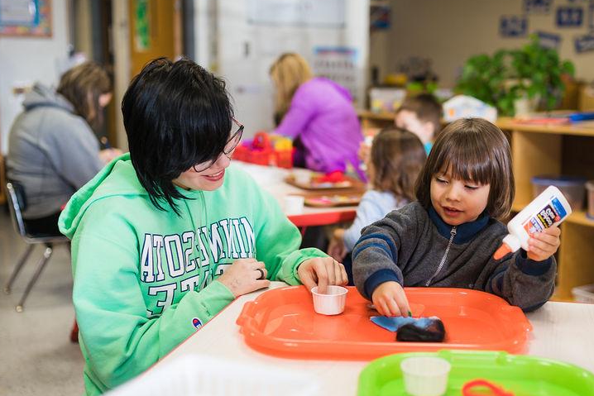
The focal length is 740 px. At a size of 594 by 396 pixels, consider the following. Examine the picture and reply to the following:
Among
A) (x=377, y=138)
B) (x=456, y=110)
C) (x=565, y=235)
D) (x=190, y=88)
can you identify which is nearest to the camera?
(x=190, y=88)

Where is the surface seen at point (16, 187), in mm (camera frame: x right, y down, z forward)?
(-1362, -51, 3622)

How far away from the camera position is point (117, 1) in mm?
8449

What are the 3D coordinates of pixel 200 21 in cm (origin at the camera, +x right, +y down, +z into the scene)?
(-72, -132, 561)

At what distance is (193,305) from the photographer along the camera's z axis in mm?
1412

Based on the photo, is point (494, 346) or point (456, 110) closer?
point (494, 346)

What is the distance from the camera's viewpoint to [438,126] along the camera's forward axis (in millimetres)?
3954

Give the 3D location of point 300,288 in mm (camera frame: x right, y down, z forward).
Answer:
(8, 189, 1540)

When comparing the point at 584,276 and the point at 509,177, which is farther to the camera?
the point at 584,276

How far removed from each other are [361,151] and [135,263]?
220 centimetres

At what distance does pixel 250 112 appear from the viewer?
571 centimetres

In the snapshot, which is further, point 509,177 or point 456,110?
point 456,110

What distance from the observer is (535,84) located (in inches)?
169

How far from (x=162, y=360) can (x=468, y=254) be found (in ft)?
2.68

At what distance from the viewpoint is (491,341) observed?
127cm

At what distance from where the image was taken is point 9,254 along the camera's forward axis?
4.97 meters

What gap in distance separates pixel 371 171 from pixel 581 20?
20.6 ft

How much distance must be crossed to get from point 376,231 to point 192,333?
541 mm

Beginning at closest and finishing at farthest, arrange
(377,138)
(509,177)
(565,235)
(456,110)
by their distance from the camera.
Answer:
(509,177) < (377,138) < (565,235) < (456,110)

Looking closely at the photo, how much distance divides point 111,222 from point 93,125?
287 centimetres

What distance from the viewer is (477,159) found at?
1685 mm

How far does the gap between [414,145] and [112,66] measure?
22.7 ft

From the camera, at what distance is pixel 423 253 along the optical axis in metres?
1.74
